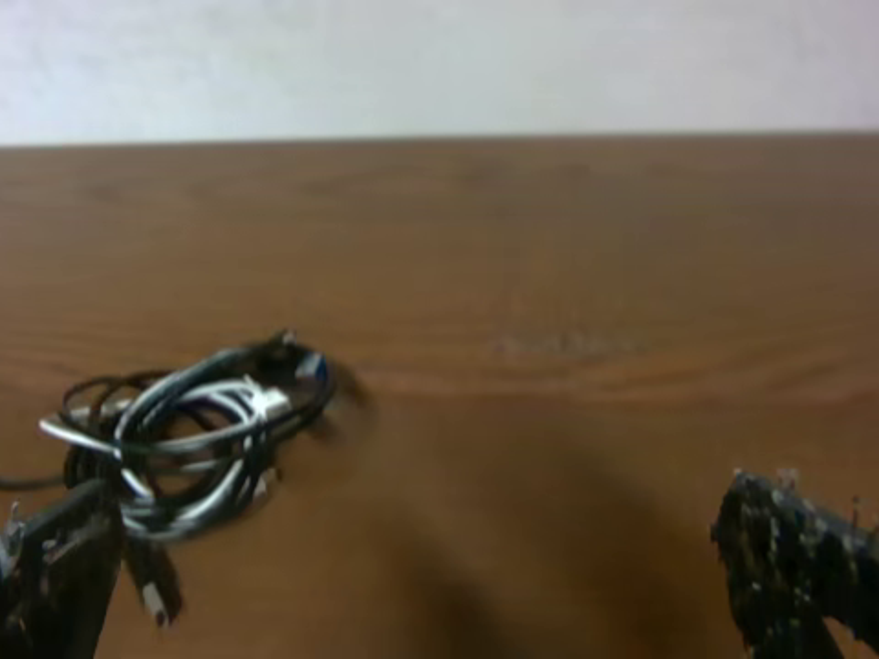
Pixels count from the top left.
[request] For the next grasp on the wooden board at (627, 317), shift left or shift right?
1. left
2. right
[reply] 2. right
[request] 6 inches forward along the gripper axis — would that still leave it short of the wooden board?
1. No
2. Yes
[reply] 2. Yes
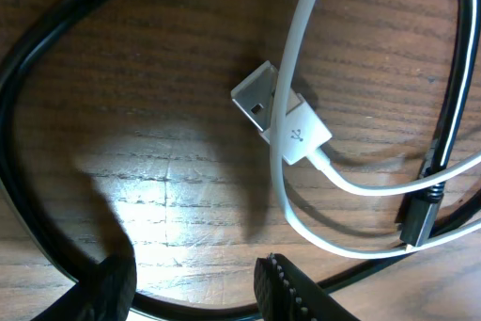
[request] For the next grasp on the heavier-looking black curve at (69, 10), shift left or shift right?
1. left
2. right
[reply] 1. left
